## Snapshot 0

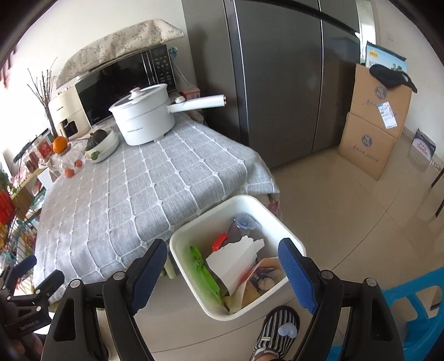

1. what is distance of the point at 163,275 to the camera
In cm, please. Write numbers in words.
fifty-five centimetres
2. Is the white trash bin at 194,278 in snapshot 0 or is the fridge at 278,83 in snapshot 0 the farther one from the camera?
the fridge
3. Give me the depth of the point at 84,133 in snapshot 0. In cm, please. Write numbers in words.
sixty-five centimetres
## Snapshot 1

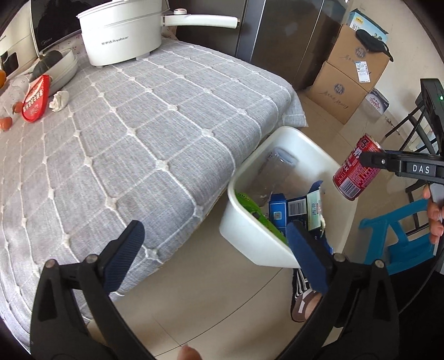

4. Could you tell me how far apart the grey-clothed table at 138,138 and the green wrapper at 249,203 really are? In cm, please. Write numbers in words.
twenty centimetres
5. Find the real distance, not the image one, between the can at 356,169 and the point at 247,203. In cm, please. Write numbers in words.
eighteen centimetres
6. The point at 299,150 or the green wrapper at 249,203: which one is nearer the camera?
the green wrapper at 249,203
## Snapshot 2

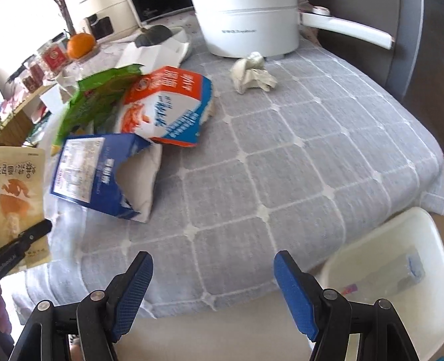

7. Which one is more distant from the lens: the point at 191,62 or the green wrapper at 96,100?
the point at 191,62
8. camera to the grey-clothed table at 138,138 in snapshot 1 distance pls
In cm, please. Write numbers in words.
twenty centimetres
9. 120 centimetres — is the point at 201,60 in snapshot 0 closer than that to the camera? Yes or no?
yes
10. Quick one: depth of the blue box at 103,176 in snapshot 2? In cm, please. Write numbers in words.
twenty centimetres
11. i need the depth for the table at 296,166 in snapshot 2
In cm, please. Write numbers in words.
twenty-one centimetres
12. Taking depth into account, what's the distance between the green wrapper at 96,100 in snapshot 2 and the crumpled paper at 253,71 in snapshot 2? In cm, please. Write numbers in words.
twenty-four centimetres
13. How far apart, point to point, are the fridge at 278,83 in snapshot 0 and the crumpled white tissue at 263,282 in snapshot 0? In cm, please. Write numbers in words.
sixty-eight centimetres
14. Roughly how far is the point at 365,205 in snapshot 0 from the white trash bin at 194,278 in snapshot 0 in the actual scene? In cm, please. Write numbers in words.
eighty-three centimetres
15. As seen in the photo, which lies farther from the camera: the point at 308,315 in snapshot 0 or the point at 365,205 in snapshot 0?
the point at 365,205 in snapshot 0
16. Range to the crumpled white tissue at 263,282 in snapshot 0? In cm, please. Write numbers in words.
forty-five centimetres
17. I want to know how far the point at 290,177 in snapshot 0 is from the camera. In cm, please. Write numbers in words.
eighty centimetres
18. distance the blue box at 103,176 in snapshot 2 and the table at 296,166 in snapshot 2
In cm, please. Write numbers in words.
twenty-one centimetres
